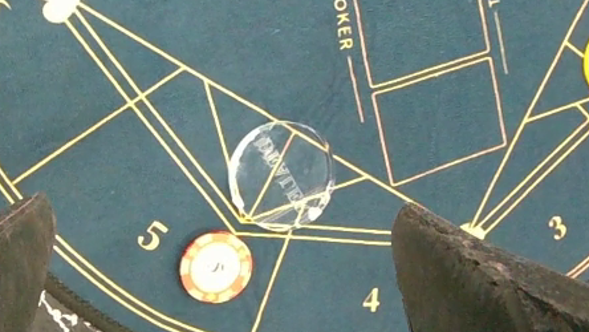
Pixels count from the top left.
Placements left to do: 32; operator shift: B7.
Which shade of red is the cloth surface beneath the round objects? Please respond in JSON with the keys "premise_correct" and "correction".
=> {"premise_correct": false, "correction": "The cloth surface is dark blue-green, not red."}
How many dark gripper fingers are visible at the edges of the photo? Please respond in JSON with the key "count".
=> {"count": 2}
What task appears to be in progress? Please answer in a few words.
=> Handling game pieces on a casino table
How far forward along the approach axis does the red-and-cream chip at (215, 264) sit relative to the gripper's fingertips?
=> Approx. 0.070 metres.
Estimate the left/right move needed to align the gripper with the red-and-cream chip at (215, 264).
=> Roughly 0.004 metres left.
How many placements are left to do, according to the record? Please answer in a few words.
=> 32 placements
